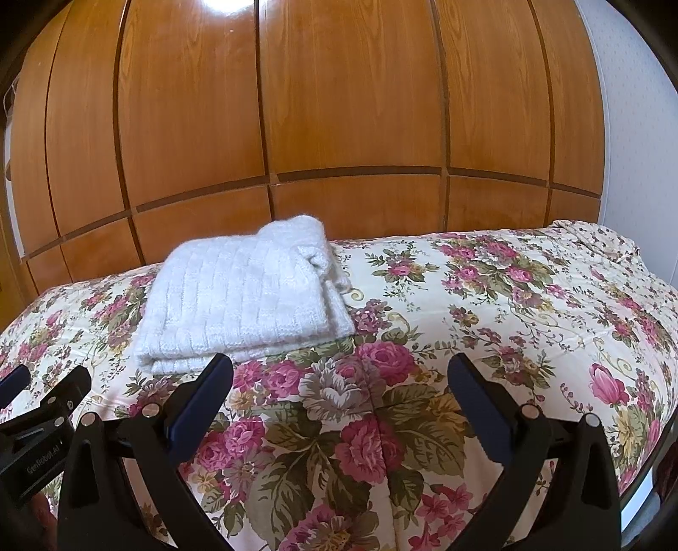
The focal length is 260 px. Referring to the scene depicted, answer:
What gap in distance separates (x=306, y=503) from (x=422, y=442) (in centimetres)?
8.7

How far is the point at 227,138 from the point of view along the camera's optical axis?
43.7cm

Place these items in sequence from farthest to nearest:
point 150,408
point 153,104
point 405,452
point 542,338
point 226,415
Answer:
1. point 153,104
2. point 542,338
3. point 226,415
4. point 405,452
5. point 150,408

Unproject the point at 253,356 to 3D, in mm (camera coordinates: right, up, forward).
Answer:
(-78, -66, 222)

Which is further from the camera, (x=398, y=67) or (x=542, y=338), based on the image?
(x=398, y=67)

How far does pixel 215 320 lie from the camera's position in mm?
218

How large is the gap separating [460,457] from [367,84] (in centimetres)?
58.7

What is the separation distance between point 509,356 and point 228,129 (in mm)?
590

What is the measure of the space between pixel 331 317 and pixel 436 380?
4.76 inches

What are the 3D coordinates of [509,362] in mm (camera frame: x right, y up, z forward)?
(159, -73, 197)

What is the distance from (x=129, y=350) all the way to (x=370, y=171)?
523 mm

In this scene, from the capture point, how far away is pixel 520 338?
22.5cm

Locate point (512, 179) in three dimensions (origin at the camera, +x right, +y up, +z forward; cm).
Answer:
(44.6, 26.8, 52.4)

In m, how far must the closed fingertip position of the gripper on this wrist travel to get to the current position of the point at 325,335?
0.118

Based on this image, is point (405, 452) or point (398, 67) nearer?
point (405, 452)

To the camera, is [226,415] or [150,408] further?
[226,415]

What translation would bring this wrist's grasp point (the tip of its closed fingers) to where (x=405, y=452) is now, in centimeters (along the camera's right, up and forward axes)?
(4.3, -7.5, 1.4)

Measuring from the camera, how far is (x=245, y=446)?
0.148 m

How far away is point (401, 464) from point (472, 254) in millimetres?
380

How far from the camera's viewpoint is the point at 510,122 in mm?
450

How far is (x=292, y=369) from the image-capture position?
0.711 feet

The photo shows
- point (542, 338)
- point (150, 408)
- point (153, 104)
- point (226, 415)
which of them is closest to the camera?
point (150, 408)

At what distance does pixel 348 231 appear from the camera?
0.561m

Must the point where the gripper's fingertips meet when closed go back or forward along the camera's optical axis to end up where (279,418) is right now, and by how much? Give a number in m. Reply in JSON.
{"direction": "forward", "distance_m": 0.041}

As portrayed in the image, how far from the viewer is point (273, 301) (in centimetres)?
24.0

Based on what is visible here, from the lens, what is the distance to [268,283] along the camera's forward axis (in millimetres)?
256

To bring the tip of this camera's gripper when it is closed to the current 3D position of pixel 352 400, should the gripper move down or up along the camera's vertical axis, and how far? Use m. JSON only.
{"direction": "down", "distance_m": 0.053}
